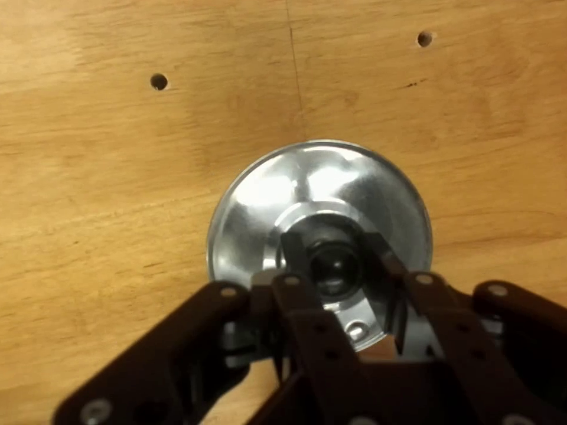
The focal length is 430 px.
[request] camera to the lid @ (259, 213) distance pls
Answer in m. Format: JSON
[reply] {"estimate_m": 0.172}
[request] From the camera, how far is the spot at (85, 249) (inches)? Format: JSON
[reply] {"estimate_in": 10.1}
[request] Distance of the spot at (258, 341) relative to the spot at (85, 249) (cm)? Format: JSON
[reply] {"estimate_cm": 17.8}
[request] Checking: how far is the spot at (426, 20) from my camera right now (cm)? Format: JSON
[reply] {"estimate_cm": 25.6}
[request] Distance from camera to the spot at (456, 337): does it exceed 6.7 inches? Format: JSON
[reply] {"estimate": false}
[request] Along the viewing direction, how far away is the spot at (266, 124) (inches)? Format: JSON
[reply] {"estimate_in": 10.1}
